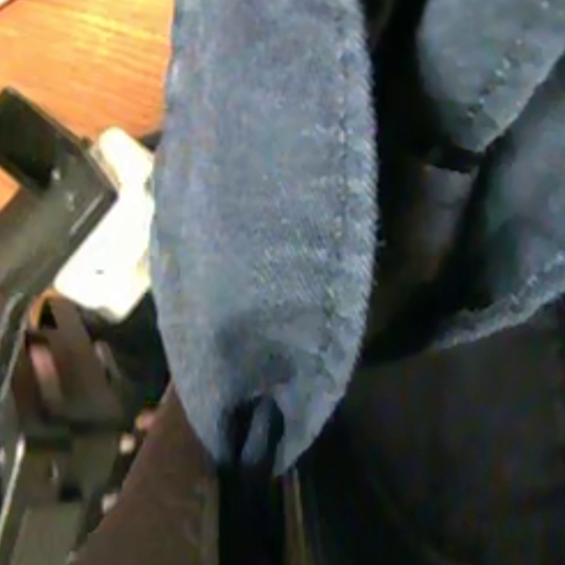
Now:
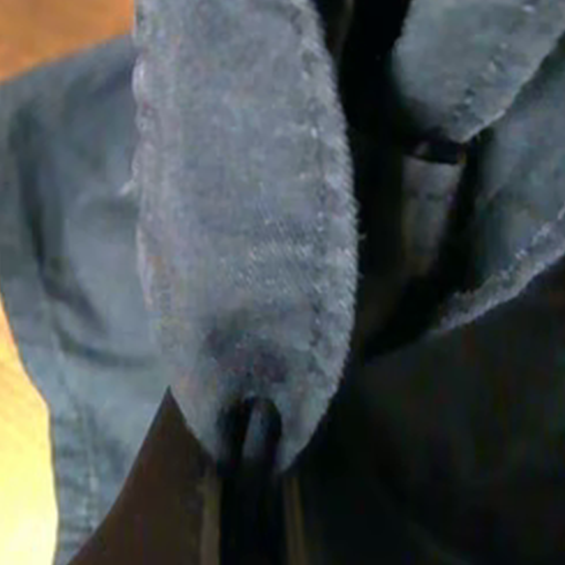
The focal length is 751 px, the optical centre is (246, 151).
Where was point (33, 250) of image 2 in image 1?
hidden
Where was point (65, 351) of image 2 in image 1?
hidden
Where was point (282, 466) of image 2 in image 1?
on the gripper
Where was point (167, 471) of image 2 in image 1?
on the gripper
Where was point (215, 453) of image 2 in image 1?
on the gripper
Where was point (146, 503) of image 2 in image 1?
on the gripper
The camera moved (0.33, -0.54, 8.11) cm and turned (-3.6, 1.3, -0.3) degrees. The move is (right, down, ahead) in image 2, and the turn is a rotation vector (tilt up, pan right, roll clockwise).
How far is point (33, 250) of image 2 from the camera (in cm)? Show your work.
In image 1: hidden, so can't triangulate
Depth by eye ≈ 25.1 cm
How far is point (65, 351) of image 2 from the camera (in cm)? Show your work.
In image 1: hidden, so can't triangulate
Depth by eye ≈ 23.3 cm
